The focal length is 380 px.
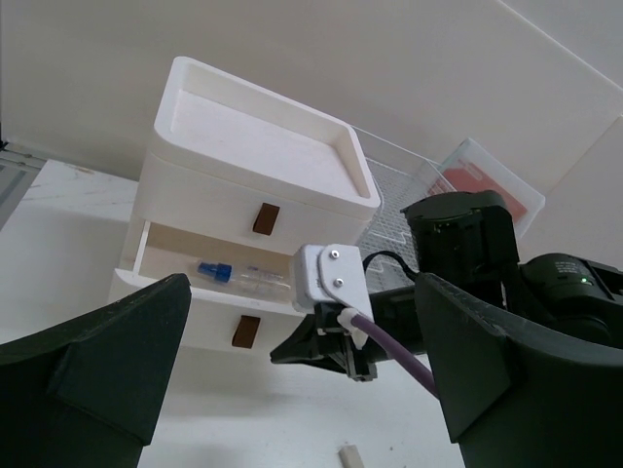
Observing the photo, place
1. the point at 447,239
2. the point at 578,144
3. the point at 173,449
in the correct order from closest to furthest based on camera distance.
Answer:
the point at 447,239, the point at 173,449, the point at 578,144

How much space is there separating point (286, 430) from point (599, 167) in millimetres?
922

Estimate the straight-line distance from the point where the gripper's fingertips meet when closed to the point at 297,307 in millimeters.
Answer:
97

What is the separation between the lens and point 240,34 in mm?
624

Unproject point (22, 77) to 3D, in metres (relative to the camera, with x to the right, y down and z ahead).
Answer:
(-0.467, -0.259, 0.605)

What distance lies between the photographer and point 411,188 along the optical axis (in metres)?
0.84

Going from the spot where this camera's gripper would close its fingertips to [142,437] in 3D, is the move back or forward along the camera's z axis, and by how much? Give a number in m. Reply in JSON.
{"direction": "back", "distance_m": 0.042}

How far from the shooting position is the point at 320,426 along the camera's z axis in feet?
1.61

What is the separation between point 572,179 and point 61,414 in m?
1.13

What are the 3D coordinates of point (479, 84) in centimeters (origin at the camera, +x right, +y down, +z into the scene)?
(33.2, -31.1, 76.0)

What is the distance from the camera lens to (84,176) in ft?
2.15

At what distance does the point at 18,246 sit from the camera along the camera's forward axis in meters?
0.50

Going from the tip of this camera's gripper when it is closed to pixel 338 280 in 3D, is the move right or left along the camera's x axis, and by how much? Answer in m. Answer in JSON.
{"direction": "right", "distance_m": 0.021}

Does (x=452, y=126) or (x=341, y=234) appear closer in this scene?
(x=341, y=234)

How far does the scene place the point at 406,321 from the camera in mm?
289

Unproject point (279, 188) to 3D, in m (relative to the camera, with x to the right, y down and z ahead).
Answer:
(-0.037, -0.054, 0.409)

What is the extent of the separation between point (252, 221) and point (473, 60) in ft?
1.90

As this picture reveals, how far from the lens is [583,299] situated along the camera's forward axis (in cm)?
24.5

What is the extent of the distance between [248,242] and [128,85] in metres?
0.41

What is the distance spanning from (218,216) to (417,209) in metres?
0.23

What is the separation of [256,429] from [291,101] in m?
0.43

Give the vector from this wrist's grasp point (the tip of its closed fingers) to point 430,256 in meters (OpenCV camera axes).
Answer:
(0.091, -0.003, 0.130)

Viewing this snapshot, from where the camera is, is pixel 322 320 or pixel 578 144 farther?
pixel 578 144

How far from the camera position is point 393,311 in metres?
0.29

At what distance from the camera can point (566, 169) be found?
0.95m

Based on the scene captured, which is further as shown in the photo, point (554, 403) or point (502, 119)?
point (502, 119)

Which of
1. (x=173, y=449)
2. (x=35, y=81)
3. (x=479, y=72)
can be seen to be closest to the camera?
(x=173, y=449)
